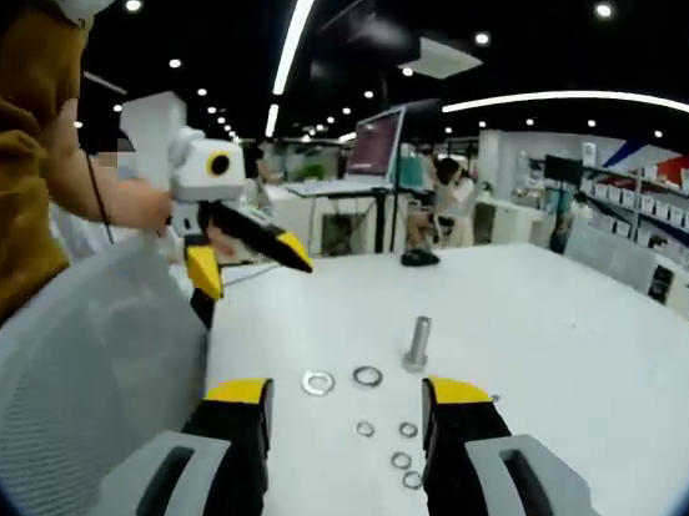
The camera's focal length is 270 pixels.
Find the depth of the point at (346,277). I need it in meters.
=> About 0.551 meters.
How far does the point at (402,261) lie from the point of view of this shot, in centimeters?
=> About 63.3 centimeters.
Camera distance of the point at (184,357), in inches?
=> About 10.1 inches.
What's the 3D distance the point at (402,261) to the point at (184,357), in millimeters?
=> About 512 millimeters.
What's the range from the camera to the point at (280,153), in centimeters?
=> About 462.2 centimeters.
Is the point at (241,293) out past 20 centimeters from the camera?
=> Yes.
